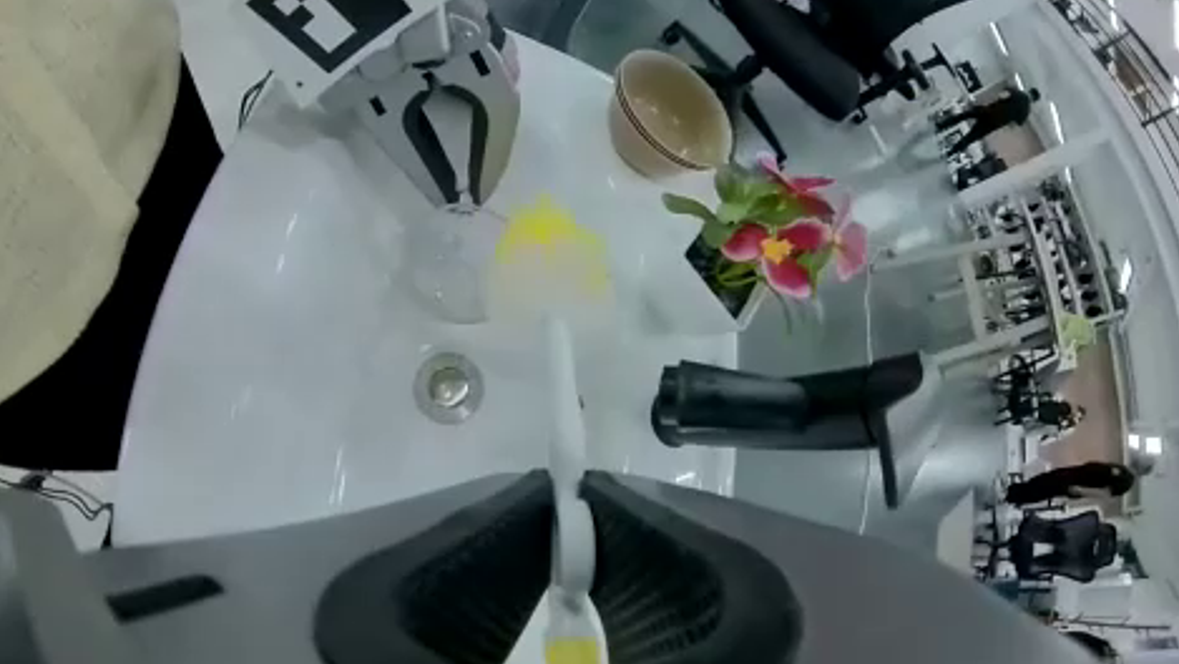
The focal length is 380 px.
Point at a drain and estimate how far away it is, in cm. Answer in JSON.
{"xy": [451, 386], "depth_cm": 22.6}
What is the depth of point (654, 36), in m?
1.321
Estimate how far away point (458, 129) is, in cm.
22.9
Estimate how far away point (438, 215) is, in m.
0.246
